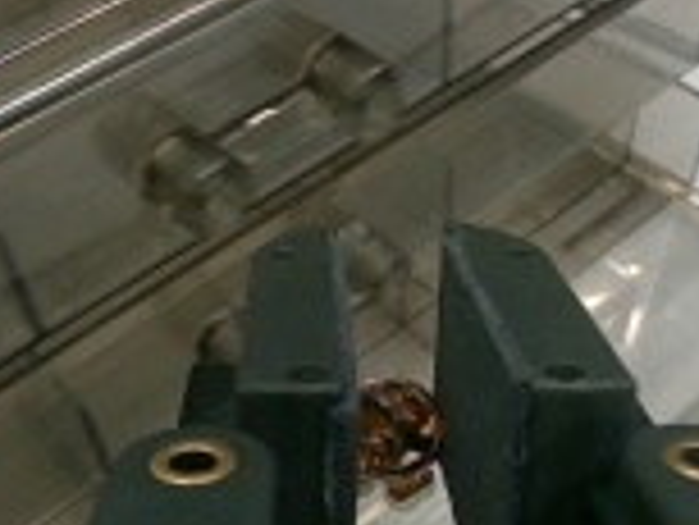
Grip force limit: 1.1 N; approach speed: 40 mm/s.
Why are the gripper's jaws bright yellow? They aren't yellow; the jaws are a dark greenish-grey.
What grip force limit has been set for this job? The grip force limit is set to 1.1 N.
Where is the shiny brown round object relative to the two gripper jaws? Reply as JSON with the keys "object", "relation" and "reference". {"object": "shiny brown round object", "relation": "between", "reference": "two gripper jaws"}
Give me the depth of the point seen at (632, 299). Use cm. 21.3
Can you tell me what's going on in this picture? Two dark gripper jaws are open around a shiny coppery-brown round object, with clear, see-through panels and a clear handle-like fitting behind them.
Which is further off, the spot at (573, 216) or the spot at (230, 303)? spot at (573, 216)
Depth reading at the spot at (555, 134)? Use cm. 18.1
